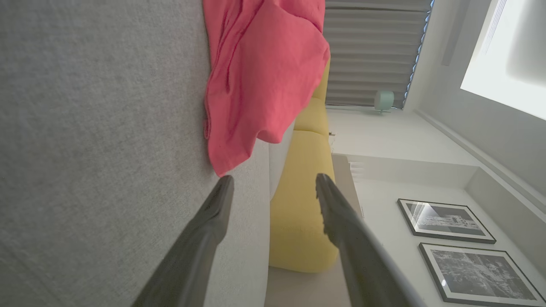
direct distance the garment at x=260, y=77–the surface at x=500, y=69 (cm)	345.1
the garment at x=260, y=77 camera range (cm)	17.1
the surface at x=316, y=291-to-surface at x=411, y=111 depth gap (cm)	259.6
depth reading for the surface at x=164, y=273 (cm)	6.0
